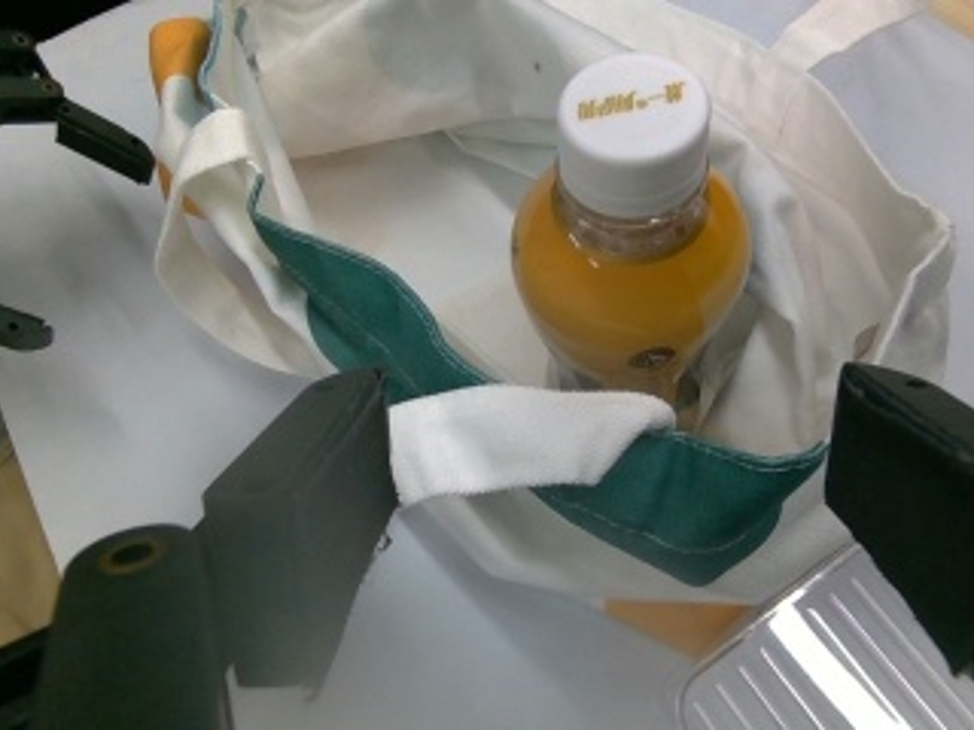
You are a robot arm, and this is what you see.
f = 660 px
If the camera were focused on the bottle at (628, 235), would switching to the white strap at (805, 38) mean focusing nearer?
No.
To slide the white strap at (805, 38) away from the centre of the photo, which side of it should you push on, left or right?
Left.
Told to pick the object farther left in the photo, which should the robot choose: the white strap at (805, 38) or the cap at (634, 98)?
The cap.
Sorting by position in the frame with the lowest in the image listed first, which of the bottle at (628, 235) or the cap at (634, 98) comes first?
The bottle.
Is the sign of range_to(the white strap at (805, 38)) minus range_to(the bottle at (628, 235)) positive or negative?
Positive.
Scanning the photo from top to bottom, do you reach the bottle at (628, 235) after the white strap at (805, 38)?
Yes.
